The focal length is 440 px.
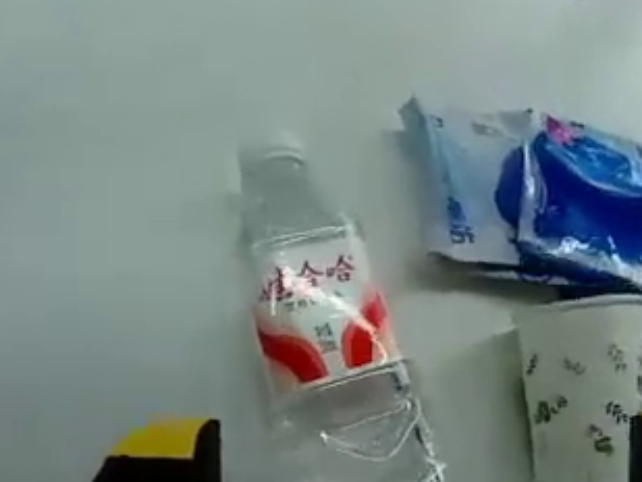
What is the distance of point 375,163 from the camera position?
0.806 ft

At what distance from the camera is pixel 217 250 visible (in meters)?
0.210

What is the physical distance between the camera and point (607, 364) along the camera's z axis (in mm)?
138

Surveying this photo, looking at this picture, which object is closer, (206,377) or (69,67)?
(206,377)

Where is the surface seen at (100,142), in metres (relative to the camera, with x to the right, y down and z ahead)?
(-0.131, -0.054, 0.228)

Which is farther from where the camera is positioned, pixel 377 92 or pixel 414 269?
pixel 377 92

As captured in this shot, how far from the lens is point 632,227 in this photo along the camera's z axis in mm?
201

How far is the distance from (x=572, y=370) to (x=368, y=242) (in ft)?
0.384

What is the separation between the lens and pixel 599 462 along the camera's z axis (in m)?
0.132

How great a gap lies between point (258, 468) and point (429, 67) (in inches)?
10.84

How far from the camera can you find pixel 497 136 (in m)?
0.251

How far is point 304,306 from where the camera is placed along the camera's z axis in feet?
0.479

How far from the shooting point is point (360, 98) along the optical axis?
0.268m

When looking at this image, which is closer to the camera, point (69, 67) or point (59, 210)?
point (59, 210)

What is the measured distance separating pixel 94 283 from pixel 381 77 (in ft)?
0.711

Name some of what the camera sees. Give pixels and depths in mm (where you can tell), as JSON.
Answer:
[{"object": "blue plastic packet", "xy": [578, 198], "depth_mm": 204}, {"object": "clear water bottle", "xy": [325, 364]}, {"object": "white table", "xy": [163, 48], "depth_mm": 267}, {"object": "patterned paper cup", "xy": [582, 389], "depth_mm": 141}]

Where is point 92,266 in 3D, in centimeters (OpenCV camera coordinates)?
(-11.5, 1.3, 19.7)

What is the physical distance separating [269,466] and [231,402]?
0.032 meters
